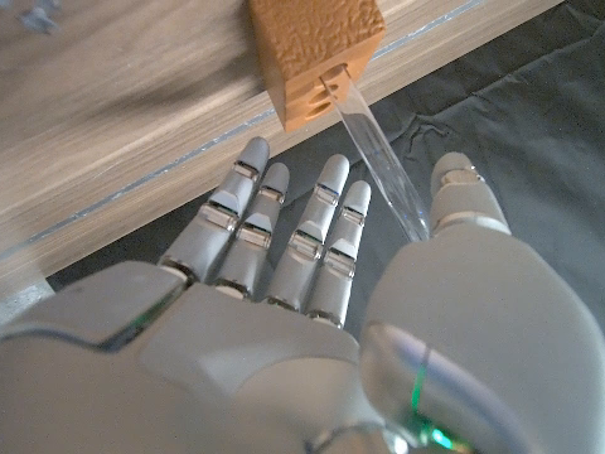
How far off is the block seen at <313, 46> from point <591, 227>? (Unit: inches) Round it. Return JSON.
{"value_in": 31}

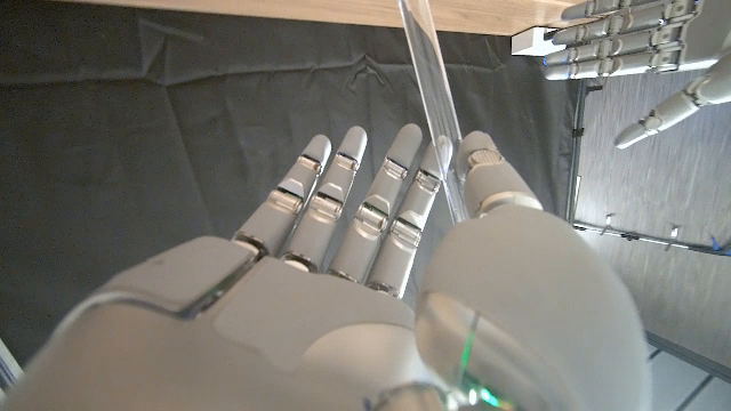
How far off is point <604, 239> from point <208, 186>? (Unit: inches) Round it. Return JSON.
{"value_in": 94}

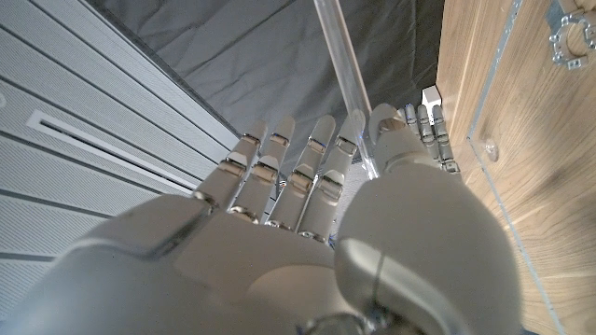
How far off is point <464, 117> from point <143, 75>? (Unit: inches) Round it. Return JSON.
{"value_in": 67}

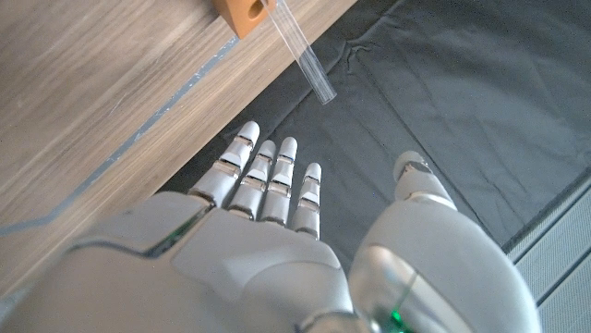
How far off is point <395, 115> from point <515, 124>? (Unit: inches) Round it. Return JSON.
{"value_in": 15}

